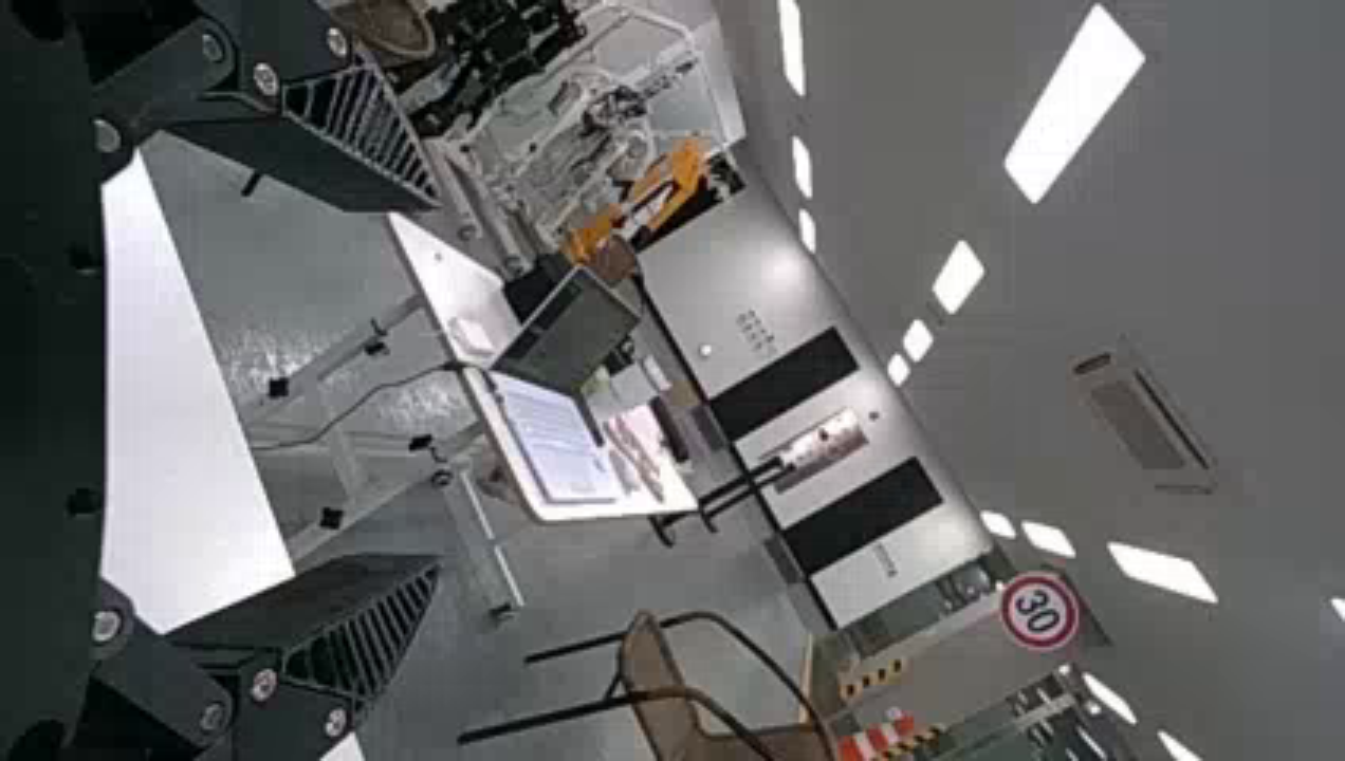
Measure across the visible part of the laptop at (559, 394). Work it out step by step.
Actual size ≈ 36.5 cm
Endpoints: (549, 498), (573, 271)
Apparent size = √((573 - 549)² + (498 - 271)²) = 228 px
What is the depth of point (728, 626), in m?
2.088
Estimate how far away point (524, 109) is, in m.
5.173
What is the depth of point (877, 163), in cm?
535.7
